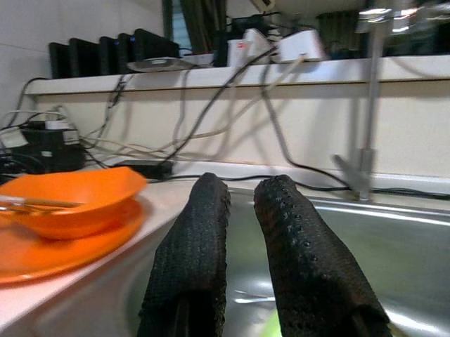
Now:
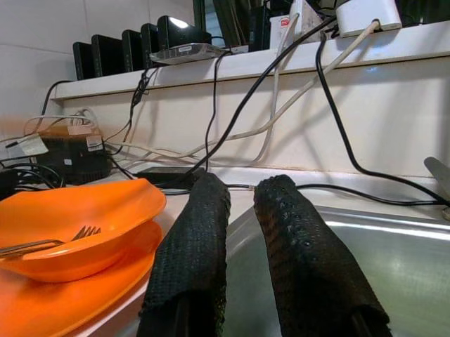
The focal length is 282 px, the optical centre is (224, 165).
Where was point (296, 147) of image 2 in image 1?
[247, 145]
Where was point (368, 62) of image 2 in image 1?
[299, 83]
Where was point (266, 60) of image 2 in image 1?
[225, 75]
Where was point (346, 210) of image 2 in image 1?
hidden
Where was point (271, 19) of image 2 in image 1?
[230, 41]
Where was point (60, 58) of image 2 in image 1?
[34, 56]
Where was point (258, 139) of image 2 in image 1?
[218, 138]
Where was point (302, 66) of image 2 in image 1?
[253, 82]
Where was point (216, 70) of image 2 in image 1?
[185, 80]
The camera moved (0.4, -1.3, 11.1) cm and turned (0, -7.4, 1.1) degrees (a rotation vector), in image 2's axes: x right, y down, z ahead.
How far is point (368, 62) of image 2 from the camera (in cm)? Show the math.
Match in image 1: (299, 83)
Lens distortion: small
Corrected for the turn = (299, 83) rotated by (0, 7.4, -1.1) degrees = (338, 78)
Parallax in x = 338 − 368 = -30 px
Pixels from centre = 338 − 224 = 114 px
Depth = (focal length × move right − pixels from centre × move ahead) ÷ parallax = (282 × 0.4 − 114 × 11.1) ÷ (-30) = (112.8 − 1265.4) ÷ (-30) = -1152.6 ÷ (-30) = 38.4 cm
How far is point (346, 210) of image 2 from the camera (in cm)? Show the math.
Match in image 1: hidden, so can't triangulate
Depth by eye ≈ 38.4 cm
